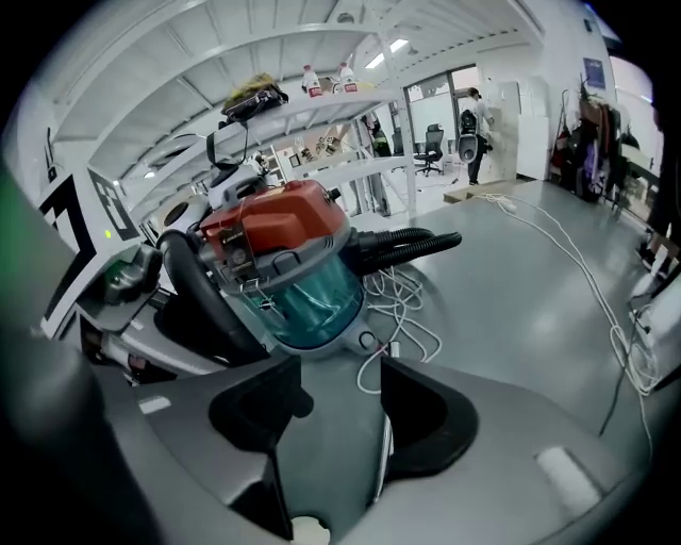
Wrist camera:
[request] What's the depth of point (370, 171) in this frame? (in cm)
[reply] 74.9
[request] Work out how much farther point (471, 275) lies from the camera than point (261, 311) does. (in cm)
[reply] 24.7
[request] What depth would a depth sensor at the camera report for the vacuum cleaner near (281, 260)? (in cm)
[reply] 23.4
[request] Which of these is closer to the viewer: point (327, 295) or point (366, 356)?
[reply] point (327, 295)
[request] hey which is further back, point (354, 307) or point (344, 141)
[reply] point (344, 141)
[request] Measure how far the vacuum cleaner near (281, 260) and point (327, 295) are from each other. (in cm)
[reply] 13.3
